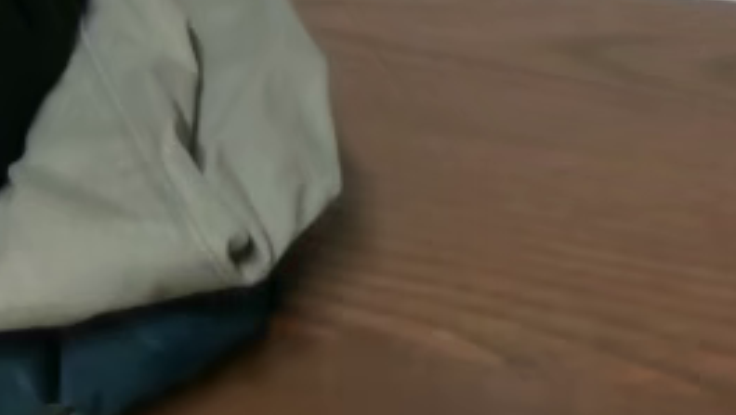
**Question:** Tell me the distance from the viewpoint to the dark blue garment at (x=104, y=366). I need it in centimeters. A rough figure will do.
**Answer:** around 28 cm

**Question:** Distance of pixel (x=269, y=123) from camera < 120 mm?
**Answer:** no

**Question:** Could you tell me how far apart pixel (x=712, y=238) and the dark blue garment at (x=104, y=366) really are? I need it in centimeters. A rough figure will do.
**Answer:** around 25 cm

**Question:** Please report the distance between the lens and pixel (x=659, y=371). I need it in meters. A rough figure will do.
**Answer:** around 0.32 m

